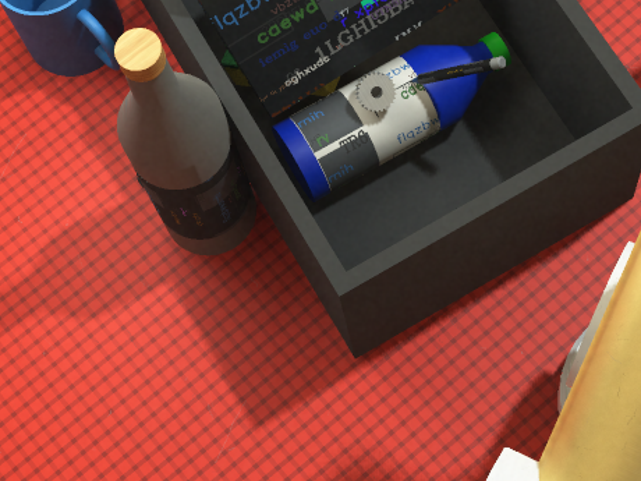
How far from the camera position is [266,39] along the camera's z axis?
1150 mm

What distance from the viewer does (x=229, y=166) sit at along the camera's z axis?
3.687 ft

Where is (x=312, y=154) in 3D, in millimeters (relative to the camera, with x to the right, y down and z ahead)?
(-6, -67, 1192)

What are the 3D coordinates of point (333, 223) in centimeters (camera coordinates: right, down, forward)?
(1.1, -1.4, 124.2)

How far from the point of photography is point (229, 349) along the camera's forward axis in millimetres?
1219

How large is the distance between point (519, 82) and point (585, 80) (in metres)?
0.13

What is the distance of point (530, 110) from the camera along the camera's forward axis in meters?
1.26

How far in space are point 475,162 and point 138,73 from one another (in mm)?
369

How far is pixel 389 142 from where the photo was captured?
1.21 metres

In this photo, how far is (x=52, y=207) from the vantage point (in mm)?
1272

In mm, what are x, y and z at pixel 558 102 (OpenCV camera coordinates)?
(193, -112, 1238)

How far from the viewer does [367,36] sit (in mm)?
1183

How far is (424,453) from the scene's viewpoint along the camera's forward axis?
3.866ft

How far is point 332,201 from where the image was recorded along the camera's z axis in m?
1.25
